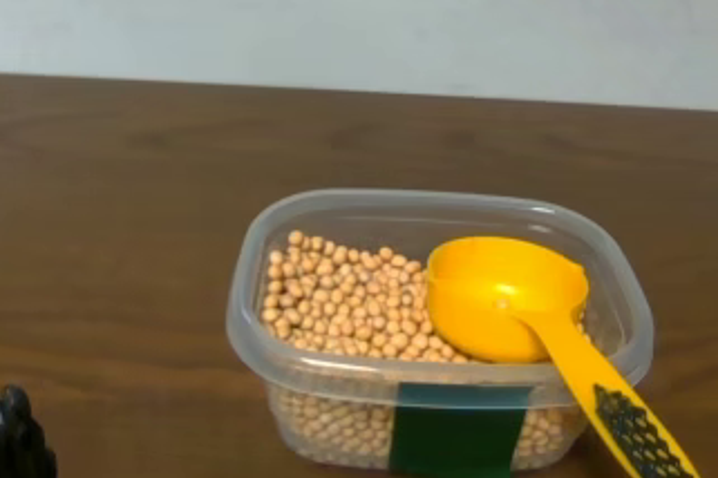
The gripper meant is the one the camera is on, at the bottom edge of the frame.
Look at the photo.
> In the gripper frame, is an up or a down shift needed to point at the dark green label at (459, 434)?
down
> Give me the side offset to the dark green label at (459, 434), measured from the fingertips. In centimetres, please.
2.2 cm right
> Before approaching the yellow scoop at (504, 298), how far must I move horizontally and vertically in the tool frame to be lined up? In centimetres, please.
4.0 cm right, 7.6 cm down
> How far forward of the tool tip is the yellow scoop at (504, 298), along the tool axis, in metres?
0.166 m
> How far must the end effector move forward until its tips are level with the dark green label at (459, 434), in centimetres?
13.5 cm
